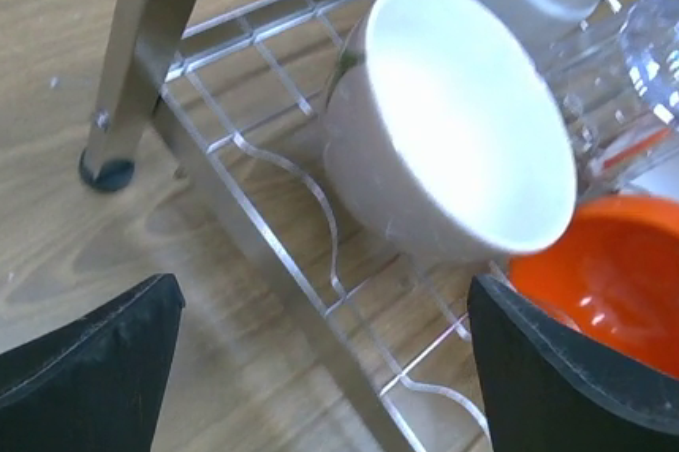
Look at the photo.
**Question:** Is the orange bowl located at (x=652, y=278) to the right of the fingers? Answer yes or no.
**Answer:** yes

**Question:** Image-space vertical direction of the orange bowl located at (x=652, y=278) relative to the white bowl located at (x=448, y=157): up or down?
**Answer:** down

**Question:** The white bowl located at (x=448, y=157) moves left: farther from gripper? Answer yes or no.
**Answer:** no

